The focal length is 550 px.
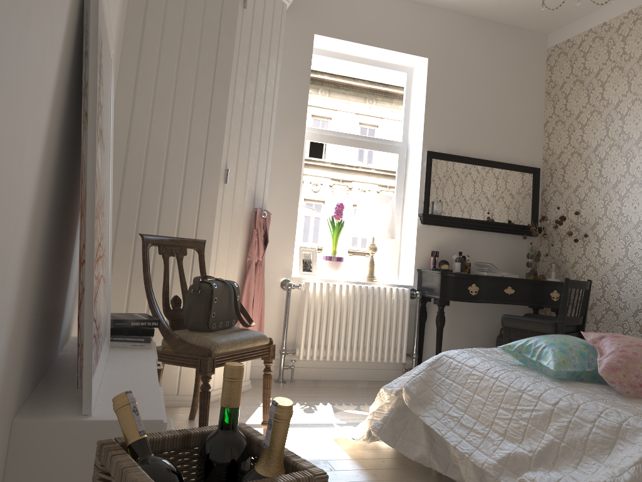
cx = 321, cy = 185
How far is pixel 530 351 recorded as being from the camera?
2.13m

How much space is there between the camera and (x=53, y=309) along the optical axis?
1.67 metres

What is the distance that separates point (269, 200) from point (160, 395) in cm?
237

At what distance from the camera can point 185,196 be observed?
3072mm

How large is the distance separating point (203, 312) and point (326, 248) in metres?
1.90

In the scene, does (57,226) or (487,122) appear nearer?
(57,226)

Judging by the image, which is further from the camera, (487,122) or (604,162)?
(487,122)

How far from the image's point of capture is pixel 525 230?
4.46m

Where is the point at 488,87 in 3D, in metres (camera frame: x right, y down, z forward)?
(1.38, -0.80, 4.54)

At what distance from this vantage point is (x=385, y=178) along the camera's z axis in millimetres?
4454

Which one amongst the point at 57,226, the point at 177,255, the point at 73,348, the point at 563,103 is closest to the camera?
the point at 57,226

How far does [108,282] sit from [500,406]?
1.50 m

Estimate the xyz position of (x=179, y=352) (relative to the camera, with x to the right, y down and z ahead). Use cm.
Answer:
(-59, 70, 232)

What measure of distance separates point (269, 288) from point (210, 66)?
61.5 inches

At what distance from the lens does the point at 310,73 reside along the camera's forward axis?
13.3ft

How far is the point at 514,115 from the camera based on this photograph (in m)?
4.59

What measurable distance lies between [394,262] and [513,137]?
1437 mm

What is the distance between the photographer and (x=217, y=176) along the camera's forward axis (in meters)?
3.14

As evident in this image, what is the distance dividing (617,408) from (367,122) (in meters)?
3.15

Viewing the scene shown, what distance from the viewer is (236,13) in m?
3.26

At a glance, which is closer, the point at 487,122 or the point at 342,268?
the point at 342,268

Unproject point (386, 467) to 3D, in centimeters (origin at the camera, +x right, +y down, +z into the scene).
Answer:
(28, 120, 234)

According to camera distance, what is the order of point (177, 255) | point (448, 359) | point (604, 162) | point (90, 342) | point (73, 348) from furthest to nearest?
point (604, 162) → point (177, 255) → point (448, 359) → point (73, 348) → point (90, 342)
